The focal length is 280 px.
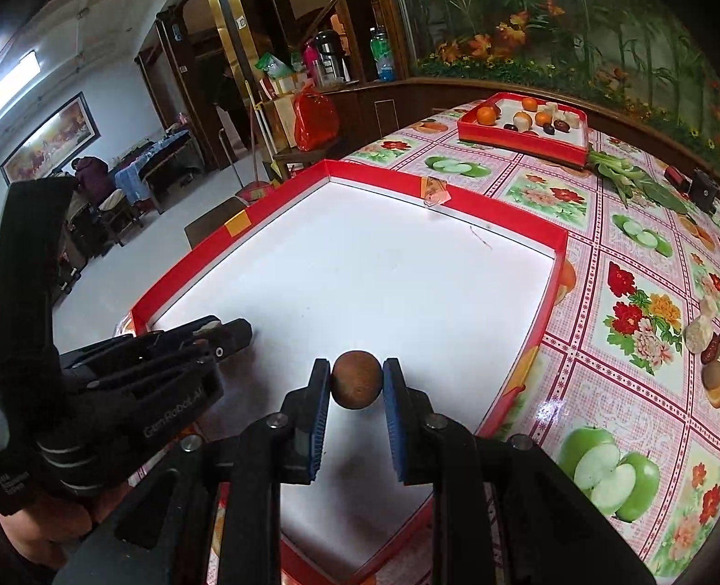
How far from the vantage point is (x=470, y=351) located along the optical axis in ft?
0.429

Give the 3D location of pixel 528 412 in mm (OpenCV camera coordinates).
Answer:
(78, 55, 106)

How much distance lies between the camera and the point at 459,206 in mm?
194

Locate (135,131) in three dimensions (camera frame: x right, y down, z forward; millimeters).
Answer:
(-3033, -2222, 2471)

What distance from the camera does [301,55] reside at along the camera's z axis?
121.9 centimetres

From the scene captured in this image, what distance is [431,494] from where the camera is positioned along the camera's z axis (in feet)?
0.296

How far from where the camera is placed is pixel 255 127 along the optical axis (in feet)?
5.097

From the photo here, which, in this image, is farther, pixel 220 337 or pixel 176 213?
pixel 176 213

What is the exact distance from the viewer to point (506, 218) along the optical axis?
0.173 m

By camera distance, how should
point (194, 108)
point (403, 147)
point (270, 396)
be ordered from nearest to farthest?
point (270, 396), point (403, 147), point (194, 108)

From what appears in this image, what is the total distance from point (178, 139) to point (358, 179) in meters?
3.173

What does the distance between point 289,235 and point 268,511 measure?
204 mm

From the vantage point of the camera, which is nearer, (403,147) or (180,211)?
(403,147)

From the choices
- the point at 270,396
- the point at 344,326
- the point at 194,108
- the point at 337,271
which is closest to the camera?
the point at 270,396

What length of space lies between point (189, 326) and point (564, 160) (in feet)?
1.272

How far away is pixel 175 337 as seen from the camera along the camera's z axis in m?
0.133

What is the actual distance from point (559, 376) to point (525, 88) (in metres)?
1.093

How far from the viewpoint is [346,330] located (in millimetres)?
152

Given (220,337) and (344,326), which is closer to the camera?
(220,337)

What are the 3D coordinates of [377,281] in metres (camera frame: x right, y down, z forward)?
(0.010, -0.007, 0.172)

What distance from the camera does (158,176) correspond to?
2.324 meters

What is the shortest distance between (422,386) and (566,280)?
12.0cm

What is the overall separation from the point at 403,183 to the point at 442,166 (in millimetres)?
90
